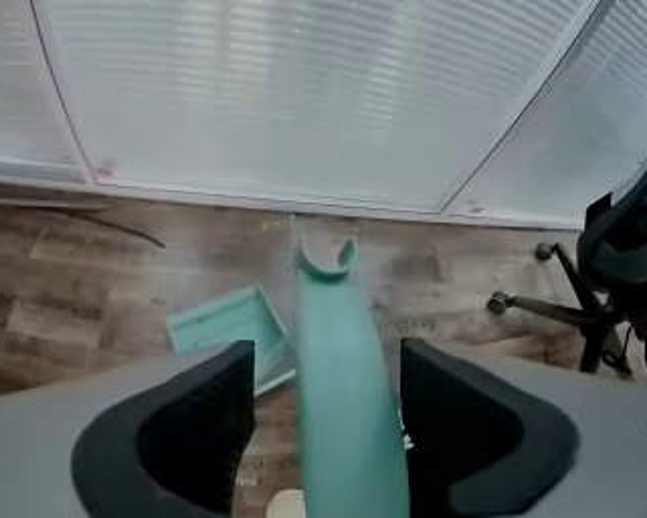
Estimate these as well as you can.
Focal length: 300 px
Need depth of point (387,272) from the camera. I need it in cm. 91.1 cm
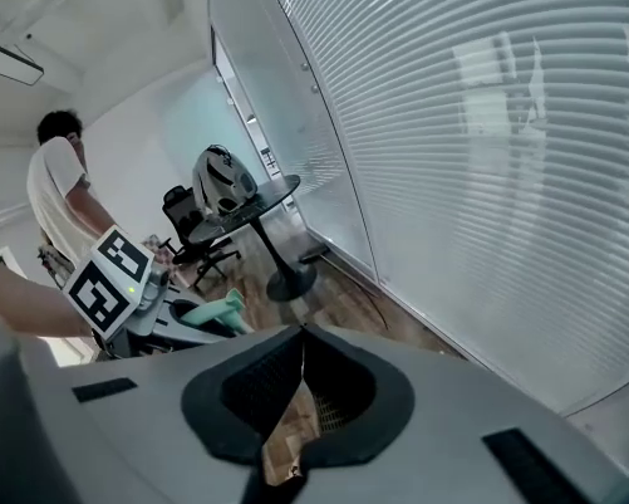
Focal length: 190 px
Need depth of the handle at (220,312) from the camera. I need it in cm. 21.1 cm
